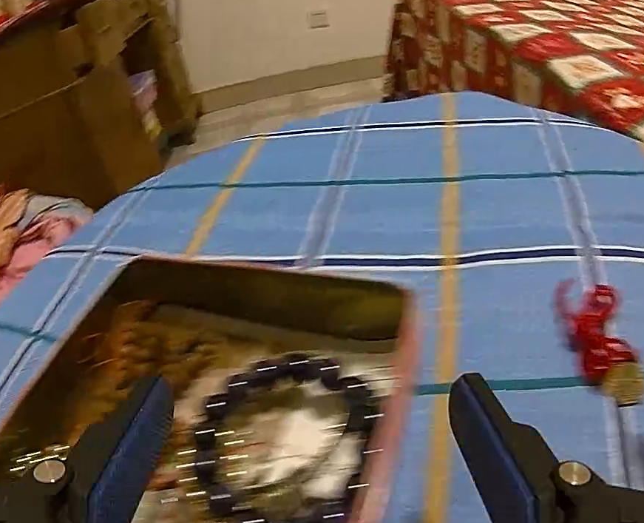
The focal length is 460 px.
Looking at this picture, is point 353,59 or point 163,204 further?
point 353,59

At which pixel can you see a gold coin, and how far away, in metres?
[624, 383], 0.163 metres

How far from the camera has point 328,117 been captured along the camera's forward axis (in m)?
0.390

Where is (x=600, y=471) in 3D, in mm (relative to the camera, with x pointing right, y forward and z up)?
(109, 140, -82)

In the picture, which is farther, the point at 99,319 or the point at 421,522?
the point at 99,319

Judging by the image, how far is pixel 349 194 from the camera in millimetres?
299

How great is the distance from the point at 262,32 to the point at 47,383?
2.115 m

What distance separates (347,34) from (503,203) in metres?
2.026

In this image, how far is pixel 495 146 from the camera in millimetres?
311

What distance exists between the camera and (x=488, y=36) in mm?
656

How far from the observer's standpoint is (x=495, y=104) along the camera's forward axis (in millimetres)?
359

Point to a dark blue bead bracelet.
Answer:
[231, 460]

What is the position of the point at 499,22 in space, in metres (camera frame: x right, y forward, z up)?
(0.303, 0.653, 0.403)

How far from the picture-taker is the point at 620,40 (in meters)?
0.518

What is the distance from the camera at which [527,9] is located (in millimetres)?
706

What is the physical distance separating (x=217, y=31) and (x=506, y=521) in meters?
2.217

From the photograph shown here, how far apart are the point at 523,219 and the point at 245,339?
172 millimetres

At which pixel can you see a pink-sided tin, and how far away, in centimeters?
(382, 460), 12.7 centimeters

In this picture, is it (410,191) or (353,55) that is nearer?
(410,191)

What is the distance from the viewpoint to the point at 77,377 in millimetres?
187
